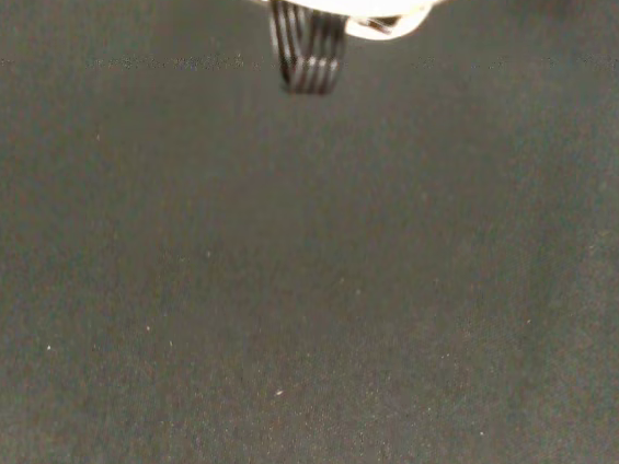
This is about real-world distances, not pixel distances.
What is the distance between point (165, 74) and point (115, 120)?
0.024m

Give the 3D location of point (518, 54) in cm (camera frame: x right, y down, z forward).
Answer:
(7.1, -6.1, 23.1)

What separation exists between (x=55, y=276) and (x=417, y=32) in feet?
0.484

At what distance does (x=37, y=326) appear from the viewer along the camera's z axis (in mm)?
218

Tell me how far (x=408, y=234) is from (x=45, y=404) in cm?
12.8

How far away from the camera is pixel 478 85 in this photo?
0.229 m

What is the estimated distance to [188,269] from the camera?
0.721ft

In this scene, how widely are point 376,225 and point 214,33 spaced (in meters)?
0.088

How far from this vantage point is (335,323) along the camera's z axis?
0.216m

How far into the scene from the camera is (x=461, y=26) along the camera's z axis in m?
0.232

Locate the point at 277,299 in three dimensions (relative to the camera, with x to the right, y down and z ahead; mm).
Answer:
(-10, 22, 218)

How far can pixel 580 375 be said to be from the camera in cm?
21.2

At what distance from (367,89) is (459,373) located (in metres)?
0.099

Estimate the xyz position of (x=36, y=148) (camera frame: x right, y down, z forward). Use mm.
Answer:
(-93, -29, 228)

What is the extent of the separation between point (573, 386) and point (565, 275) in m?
0.035

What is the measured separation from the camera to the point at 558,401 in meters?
0.211

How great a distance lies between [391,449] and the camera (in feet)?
0.686

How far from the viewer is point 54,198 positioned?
0.738 ft
